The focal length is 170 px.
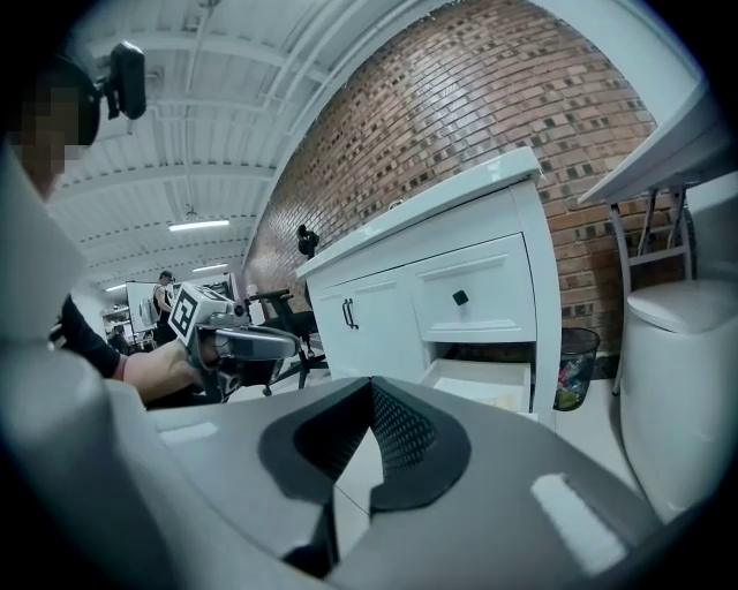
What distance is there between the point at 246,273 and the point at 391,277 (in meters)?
4.94

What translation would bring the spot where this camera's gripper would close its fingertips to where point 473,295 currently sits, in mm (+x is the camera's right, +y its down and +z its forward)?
(235, -49, 248)

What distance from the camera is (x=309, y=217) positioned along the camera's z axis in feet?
5.43

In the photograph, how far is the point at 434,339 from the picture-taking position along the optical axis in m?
0.44

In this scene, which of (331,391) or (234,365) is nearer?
(331,391)

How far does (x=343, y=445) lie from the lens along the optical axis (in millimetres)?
71

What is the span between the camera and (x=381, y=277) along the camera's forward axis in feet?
1.76

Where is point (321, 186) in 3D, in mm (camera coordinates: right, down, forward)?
(-457, -991, 1425)

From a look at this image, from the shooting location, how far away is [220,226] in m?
3.15

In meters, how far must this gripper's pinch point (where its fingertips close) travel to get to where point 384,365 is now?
0.55

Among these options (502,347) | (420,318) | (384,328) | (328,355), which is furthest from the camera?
(328,355)

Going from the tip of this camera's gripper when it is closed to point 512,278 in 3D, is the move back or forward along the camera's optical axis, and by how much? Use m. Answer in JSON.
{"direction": "forward", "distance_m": 0.181}

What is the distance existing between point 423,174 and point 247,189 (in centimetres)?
335.9

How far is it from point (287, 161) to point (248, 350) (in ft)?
8.76

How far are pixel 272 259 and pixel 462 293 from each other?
3.15 meters

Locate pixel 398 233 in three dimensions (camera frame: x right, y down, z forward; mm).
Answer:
(76, -166, 461)

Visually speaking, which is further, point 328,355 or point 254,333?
point 328,355

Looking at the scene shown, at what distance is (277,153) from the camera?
201.4 cm

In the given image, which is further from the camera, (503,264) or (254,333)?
(503,264)

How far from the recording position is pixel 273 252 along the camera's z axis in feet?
8.80

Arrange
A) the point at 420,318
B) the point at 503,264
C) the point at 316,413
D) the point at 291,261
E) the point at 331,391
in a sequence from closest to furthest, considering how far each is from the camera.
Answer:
1. the point at 316,413
2. the point at 331,391
3. the point at 503,264
4. the point at 420,318
5. the point at 291,261

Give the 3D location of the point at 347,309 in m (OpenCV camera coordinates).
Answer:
(-0.091, 0.063, 0.682)

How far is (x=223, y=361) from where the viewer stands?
19.5cm

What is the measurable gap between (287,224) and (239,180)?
155.4 cm

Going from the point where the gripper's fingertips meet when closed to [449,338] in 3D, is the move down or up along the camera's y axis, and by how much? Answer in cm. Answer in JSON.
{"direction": "down", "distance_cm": 5.9}

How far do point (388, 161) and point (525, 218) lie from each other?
0.94 meters

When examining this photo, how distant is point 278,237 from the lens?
94.98 inches
